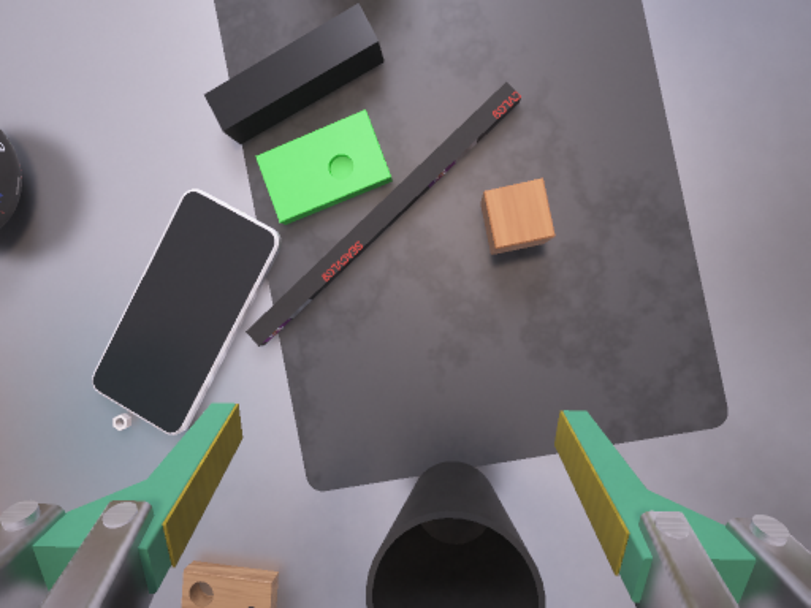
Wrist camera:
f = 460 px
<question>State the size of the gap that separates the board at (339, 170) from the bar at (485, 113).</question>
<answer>7 millimeters</answer>
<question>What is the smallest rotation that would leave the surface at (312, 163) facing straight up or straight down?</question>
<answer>0°</answer>
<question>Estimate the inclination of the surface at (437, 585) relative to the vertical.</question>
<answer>7°</answer>
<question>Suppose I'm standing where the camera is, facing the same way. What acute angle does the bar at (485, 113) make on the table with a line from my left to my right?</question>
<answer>43°</answer>
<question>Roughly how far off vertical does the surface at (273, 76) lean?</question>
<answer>90°</answer>
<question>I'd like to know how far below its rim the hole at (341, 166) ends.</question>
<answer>5 millimeters</answer>
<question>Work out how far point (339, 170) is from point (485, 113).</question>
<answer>97 millimeters</answer>
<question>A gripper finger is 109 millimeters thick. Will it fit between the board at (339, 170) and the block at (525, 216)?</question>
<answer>No</answer>
